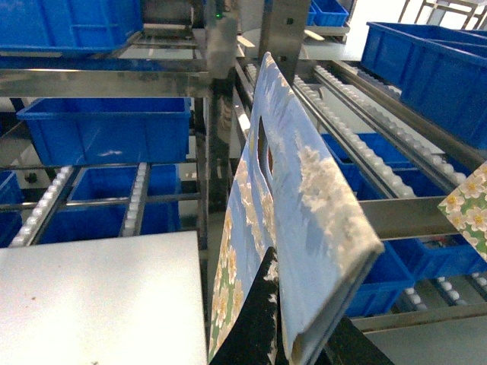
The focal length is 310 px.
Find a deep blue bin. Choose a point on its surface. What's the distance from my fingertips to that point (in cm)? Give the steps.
Where the fingertips would meet: at (277, 257), depth ≈ 10.0 cm
Deep blue bin: at (73, 131), depth ≈ 85.9 cm
Forward = object depth − fingertip depth = 85.9 − 10.0 = 75.9 cm
Right of the fingertips ≈ -50.9 cm
Down from the fingertips ≈ -18.4 cm
Straight-line distance = √(forward² + right² + down²) = √(75.9² + (-50.9)² + (-18.4)²) = 93.2 cm
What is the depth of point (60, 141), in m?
0.87
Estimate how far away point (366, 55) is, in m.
1.18
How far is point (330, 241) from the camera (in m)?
0.07
